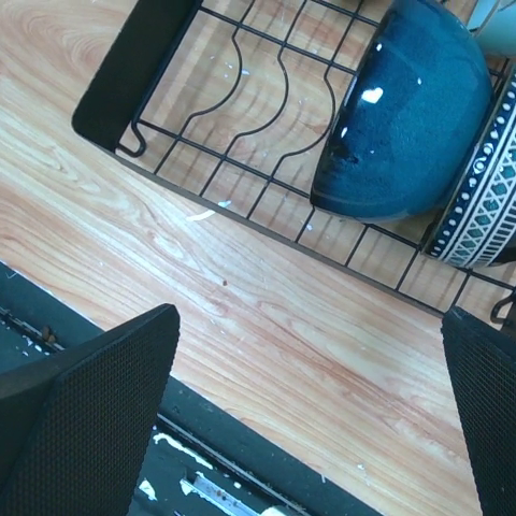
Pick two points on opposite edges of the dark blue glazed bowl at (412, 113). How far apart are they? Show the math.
Physical size ≈ 6.2 cm
Edge pixels: (347, 91), (471, 147)
Size in pixels = √((471 − 347)² + (147 − 91)²) = 136 px
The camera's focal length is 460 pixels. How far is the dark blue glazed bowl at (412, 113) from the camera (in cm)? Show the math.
Depth = focal length × physical size ÷ size in pixels = 460 × 6.2 ÷ 136 = 21.0 cm
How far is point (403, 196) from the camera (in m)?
0.219
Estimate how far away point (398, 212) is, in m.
0.231
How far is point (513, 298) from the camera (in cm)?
28.8
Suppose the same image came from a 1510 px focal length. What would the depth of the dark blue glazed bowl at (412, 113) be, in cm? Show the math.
Depth = focal length × physical size ÷ size in pixels = 1510 × 6.2 ÷ 136 = 68.8 cm
